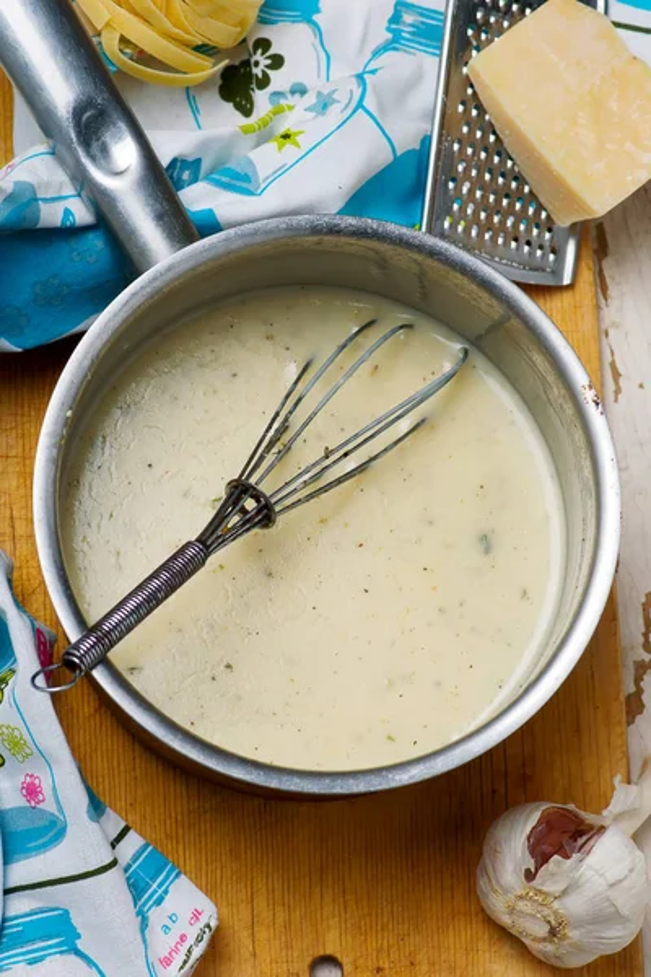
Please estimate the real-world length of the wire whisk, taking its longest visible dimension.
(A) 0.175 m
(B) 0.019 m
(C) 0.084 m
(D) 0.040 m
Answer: A
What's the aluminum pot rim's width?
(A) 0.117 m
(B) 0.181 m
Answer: B
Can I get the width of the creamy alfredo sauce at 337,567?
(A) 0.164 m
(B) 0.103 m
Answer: A
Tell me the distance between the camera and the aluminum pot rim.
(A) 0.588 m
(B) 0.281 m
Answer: A
